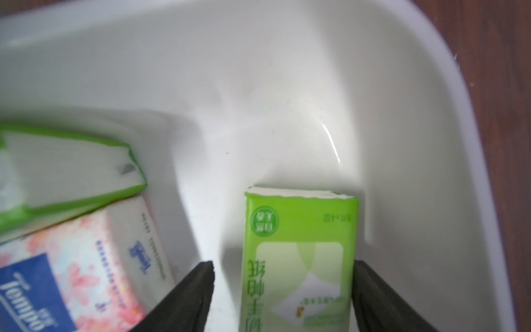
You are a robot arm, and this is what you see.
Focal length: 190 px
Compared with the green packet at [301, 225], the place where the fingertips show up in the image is lower.
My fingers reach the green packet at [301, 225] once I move 0.008m to the right, 0.032m up and 0.001m back.
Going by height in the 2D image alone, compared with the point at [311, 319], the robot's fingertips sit higher.
